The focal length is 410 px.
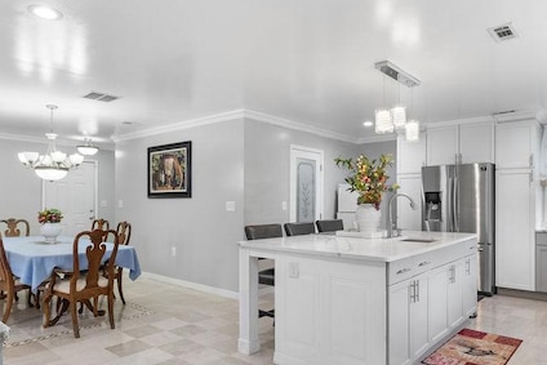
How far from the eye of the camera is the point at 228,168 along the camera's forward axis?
5.34 meters

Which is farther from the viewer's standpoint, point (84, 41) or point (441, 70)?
point (441, 70)

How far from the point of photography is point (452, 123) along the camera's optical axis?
572 centimetres

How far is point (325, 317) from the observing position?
2714 millimetres

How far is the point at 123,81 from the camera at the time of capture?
13.3 feet

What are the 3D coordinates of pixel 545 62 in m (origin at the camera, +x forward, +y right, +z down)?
(3.40, 2.22, -0.97)

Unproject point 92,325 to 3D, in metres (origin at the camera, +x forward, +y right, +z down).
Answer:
(3.98, -1.78, 1.41)

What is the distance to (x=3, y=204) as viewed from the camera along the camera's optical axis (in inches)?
274

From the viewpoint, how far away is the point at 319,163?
652cm

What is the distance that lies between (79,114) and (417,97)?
4.24 metres

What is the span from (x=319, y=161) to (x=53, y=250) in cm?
392

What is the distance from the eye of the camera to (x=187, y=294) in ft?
17.5

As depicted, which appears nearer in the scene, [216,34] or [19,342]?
[216,34]

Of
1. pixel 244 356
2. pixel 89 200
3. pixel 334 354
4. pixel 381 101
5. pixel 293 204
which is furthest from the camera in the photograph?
pixel 89 200

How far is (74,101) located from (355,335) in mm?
4098

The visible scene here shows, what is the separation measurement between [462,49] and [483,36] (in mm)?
248

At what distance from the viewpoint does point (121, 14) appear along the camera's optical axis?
265 cm

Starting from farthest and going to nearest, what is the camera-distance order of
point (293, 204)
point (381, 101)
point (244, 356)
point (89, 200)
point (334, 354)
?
1. point (89, 200)
2. point (293, 204)
3. point (381, 101)
4. point (244, 356)
5. point (334, 354)

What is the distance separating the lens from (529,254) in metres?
5.08

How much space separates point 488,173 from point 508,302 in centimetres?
162

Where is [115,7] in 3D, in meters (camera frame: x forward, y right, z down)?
(2.55, -0.94, -1.04)

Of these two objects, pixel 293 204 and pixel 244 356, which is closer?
pixel 244 356

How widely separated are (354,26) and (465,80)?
5.66ft
